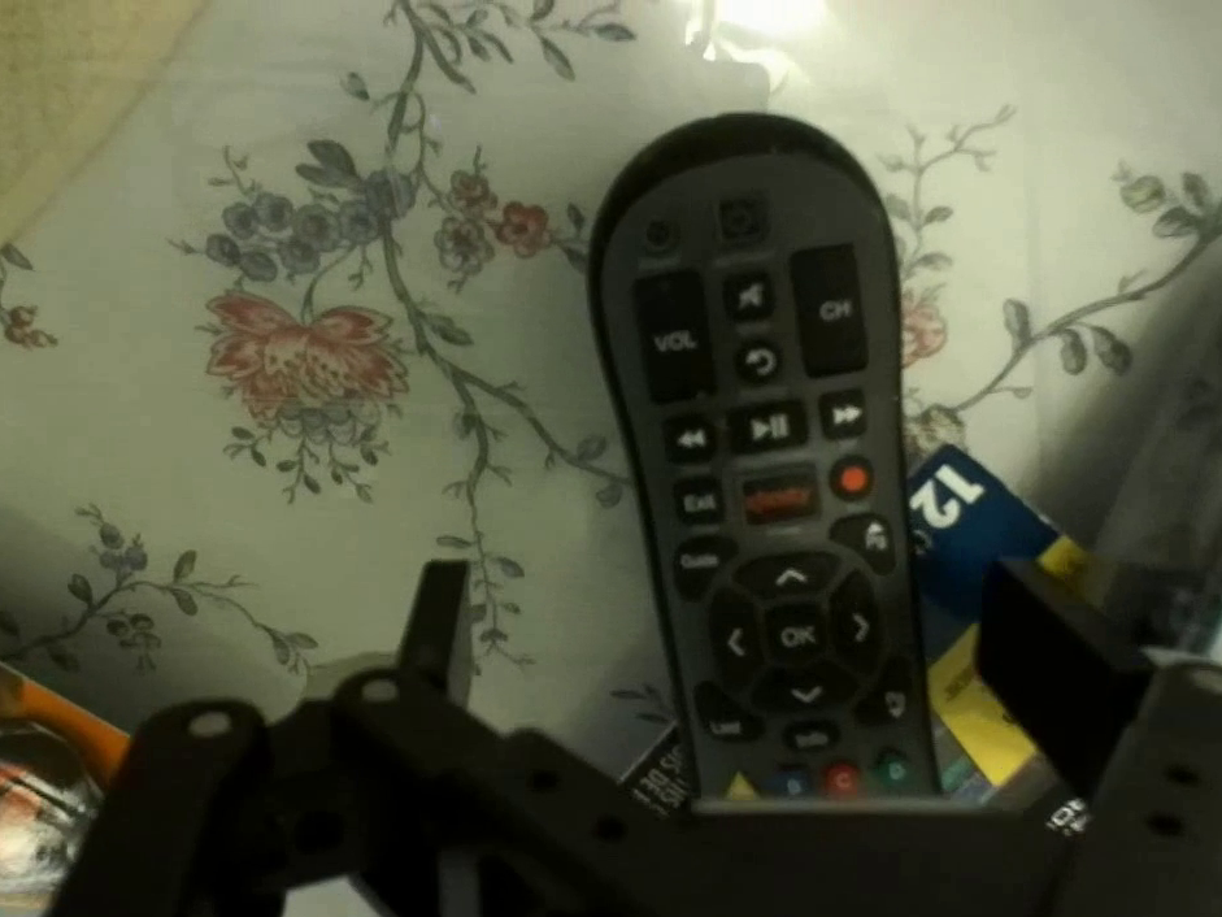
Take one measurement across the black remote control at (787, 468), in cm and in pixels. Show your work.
True span ≈ 4.5 cm
Opposite edges: (637, 489), (904, 453)
Apparent span = √((904 - 637)² + (489 - 453)²) = 269 px
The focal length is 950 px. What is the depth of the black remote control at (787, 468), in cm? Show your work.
Depth = focal length × true span / apparent span = 950 × 4.5 / 269 = 15.9 cm
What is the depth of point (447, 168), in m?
0.18
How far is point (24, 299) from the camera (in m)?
0.18
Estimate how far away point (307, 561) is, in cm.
20.4
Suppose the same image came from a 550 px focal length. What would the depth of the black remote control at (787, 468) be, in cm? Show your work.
Depth = focal length × true span / apparent span = 550 × 4.5 / 269 = 9.2 cm
